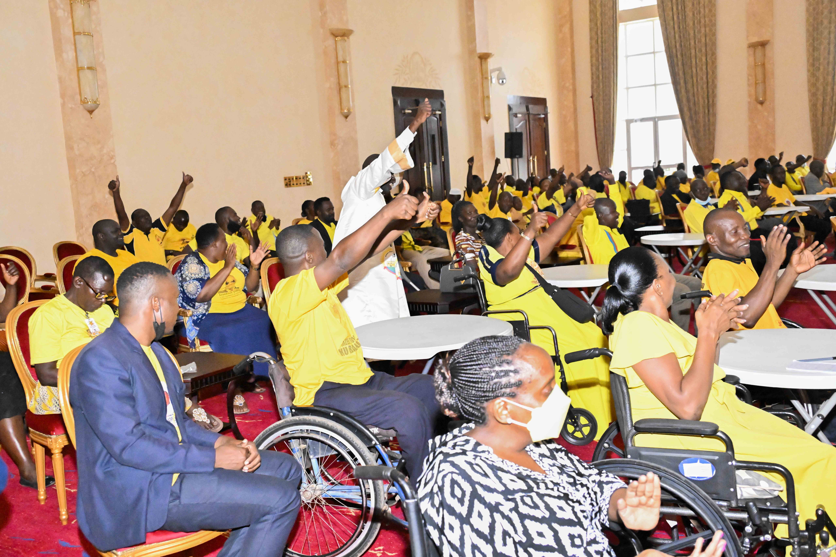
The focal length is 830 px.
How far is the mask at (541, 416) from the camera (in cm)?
178.0
